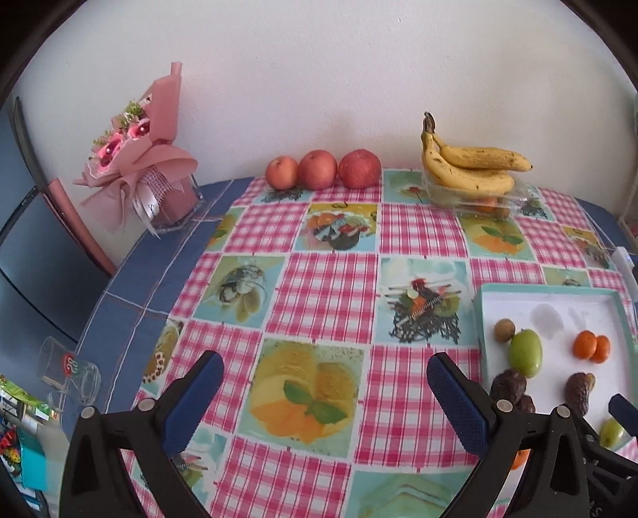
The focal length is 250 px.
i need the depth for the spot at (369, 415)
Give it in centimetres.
20.0 cm
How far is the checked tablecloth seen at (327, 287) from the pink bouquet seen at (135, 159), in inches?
14.2 in
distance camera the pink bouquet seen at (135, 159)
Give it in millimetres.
263 mm
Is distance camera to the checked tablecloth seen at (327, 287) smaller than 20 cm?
no
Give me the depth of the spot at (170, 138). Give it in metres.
0.339 m
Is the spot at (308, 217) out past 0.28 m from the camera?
yes
